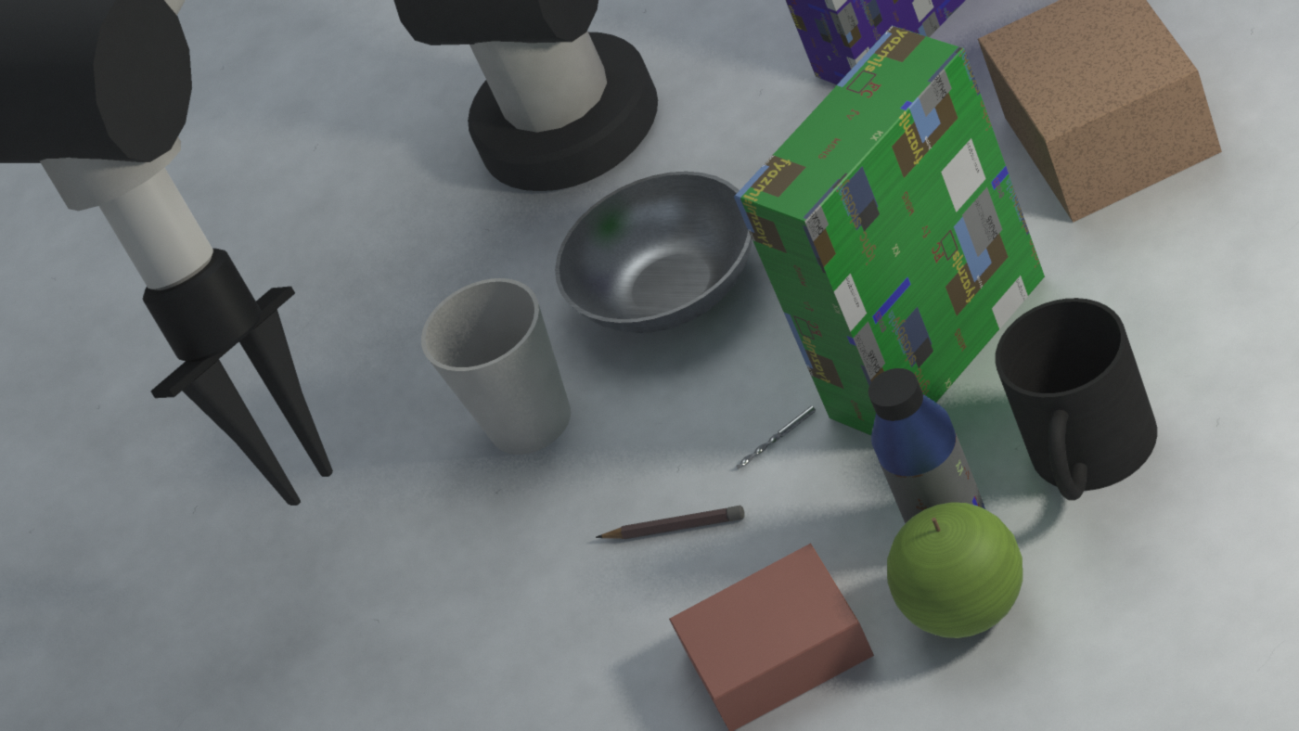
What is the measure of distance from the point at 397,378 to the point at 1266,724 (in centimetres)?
70.2

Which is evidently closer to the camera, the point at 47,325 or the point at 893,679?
the point at 893,679

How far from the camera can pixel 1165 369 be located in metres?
2.168

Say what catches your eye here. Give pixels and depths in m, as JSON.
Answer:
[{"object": "box", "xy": [771, 637], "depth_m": 2.078}]

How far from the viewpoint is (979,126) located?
2154 millimetres

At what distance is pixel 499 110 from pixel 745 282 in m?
0.262

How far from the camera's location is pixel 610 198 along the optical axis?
2.385m

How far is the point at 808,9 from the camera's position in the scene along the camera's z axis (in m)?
2.401

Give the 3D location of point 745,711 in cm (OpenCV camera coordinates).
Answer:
(5.7, 20.6, 207.5)

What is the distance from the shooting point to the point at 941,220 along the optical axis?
2155 mm

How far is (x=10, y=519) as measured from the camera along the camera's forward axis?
2.423 metres

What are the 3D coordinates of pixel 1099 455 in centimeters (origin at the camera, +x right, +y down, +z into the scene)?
(27.0, 5.4, 209.8)

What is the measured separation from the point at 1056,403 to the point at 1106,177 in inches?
9.92

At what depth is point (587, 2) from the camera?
241.4 cm

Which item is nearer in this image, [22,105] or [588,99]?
[22,105]

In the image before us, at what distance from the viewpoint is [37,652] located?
232.3 cm

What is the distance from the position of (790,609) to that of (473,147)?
1.906ft

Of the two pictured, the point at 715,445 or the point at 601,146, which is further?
the point at 601,146
